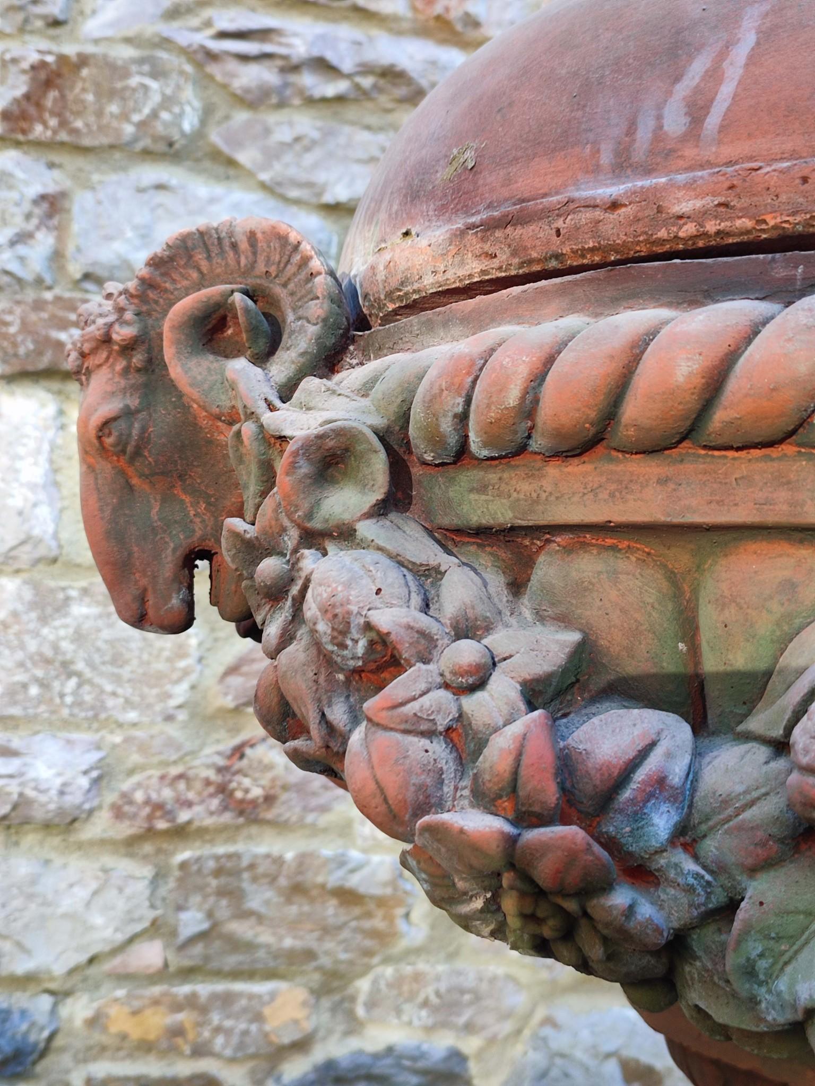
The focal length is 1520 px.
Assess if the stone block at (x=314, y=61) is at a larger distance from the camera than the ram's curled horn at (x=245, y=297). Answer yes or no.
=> yes
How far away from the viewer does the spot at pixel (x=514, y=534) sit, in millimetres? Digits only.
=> 604
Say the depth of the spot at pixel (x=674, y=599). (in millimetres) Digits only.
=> 580
